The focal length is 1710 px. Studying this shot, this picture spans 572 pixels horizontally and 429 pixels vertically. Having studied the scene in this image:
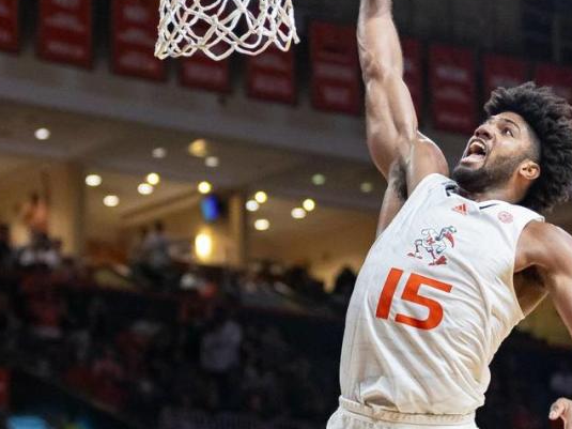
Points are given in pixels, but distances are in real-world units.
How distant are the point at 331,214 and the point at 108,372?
9501 mm

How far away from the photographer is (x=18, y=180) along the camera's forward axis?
26230mm

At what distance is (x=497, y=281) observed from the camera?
4894 millimetres

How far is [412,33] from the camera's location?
2318cm

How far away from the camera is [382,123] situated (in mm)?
5401

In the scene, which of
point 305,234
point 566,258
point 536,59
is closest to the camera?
point 566,258

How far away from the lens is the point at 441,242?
4900mm

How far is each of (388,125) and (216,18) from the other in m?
0.98

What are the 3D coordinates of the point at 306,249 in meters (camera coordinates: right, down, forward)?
(0.35, 0.60, 29.24)

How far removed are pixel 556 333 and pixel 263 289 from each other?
5.25 metres

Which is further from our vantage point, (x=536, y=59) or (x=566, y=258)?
(x=536, y=59)

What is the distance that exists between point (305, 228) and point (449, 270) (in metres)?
23.7

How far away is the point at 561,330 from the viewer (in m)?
26.3

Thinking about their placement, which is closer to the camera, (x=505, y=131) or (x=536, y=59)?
(x=505, y=131)

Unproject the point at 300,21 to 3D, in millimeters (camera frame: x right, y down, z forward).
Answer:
(192, -2487, 22067)

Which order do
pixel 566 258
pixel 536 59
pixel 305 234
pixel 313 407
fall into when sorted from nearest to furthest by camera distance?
1. pixel 566 258
2. pixel 313 407
3. pixel 536 59
4. pixel 305 234

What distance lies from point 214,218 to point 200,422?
29.0 feet

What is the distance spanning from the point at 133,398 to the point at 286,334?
3.57 meters

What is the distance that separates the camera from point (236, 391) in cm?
1974

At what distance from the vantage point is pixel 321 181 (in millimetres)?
25831

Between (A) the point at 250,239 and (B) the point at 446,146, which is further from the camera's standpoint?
(A) the point at 250,239

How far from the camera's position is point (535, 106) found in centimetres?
515

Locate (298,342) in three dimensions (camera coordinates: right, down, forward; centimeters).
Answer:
(16, 164, 2186)
